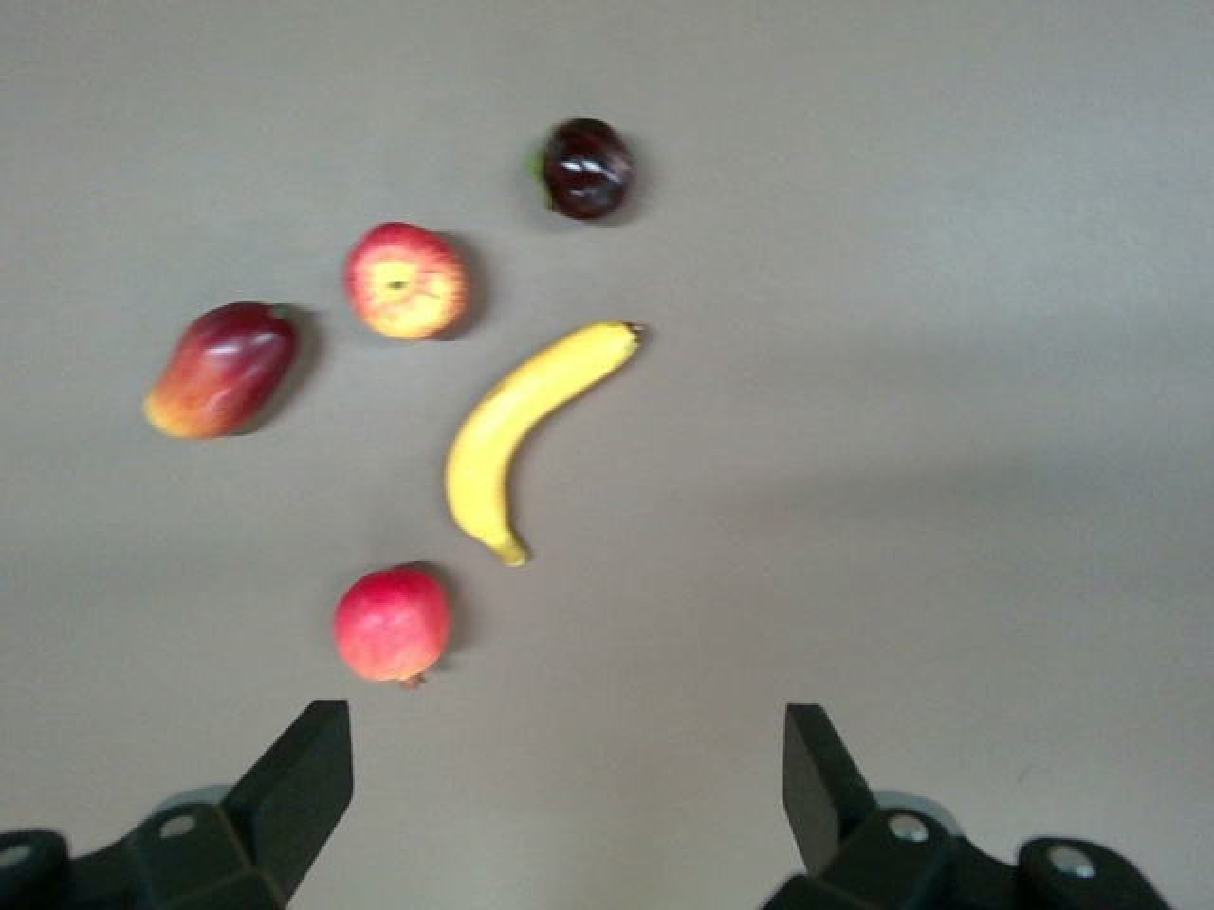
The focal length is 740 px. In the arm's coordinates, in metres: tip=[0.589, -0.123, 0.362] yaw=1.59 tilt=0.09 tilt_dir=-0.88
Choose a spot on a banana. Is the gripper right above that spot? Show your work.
Banana: pixel (516, 433)
Spot straight below the gripper: (636, 474)
Error right in the picture ~ -0.078 m
Error up in the picture ~ 0.035 m
Picture right, in the arm's axes = (cos(yaw), sin(yaw)) = (cos(1.59), sin(1.59)) = (-0.019, 1.000)
Picture up, in the arm's axes = (-sin(yaw), cos(yaw)) = (-1.000, -0.019)
Move = error right * picture right + error up * picture up = -0.078 * (-0.019, 1.000) + 0.035 * (-1.000, -0.019) = (-0.034, -0.079) m
Goal = tip + move = (0.589, -0.123) + (-0.034, -0.079) = (0.555, -0.202) m
Distance to move = sqrt((-0.034)**2 + (-0.079)**2) = 0.086 m
Lined up (within 0.02 m)? 0.086 >= 0.02, so no
